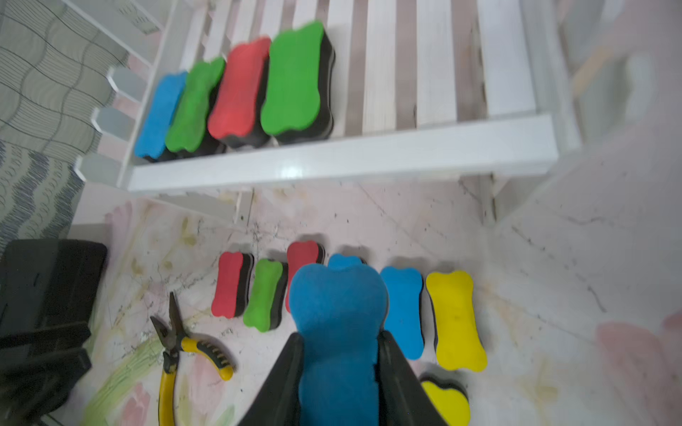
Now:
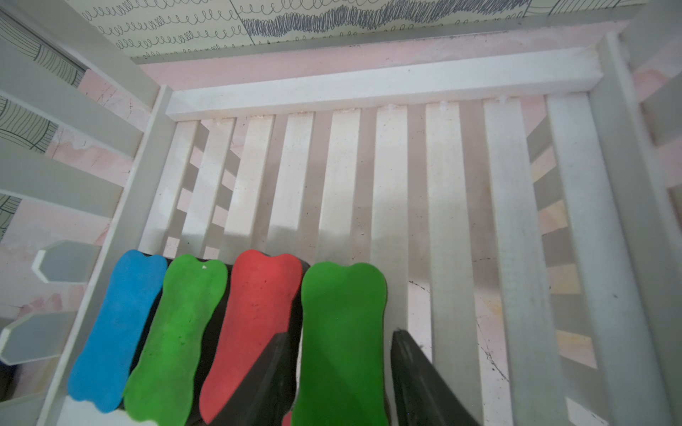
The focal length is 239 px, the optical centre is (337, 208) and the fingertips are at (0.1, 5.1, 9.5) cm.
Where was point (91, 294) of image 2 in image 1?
[143, 107]
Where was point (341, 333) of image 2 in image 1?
[292, 60]
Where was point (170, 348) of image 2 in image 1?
[190, 109]
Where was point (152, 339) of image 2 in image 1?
[180, 109]
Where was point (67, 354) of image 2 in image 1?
[132, 140]
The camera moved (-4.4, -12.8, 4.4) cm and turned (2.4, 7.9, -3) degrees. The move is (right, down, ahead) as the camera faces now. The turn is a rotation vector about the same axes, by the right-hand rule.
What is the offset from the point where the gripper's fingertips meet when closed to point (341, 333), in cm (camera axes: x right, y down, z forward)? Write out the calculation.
In image 1: (292, 60)
Lens distortion: small, but non-square pixels can throw off triangulation
Depth by eye ≈ 10.0 cm
Right of the camera ≈ 0.2 cm
Down from the camera ≈ 4.9 cm
Offset = (right, down, depth) - fingertips = (0.2, 4.9, 10.0) - (0.1, 5.1, 9.5) = (0.1, -0.2, 0.5) cm
Would closing now pinch that exact spot? maybe
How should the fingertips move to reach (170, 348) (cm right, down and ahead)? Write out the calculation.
In image 1: (190, 109)
Lens distortion: small
Corrected for the turn = (190, 109) rotated by (-2.4, -7.9, 3) degrees = (149, 102)
Disparity in y = 102 - 348 = -246 px
Pixels from centre = 102 - 208 = -106 px
Depth = (focal length * move down - pixels from centre * move ahead) / disparity = (239 * (-12.8) - (-106) * 4.4) / (-246) = (-3059.2 - (-466.4)) / (-246) = -2592.8 / (-246) = 10.5 cm
Right of the camera ≈ -7.3 cm
Down from the camera ≈ 5.7 cm
Offset = (right, down, depth) - fingertips = (-7.3, 5.7, 10.5) - (0.1, 5.1, 9.5) = (-7.4, 0.6, 1.0) cm
Would closing now pinch that exact spot? no
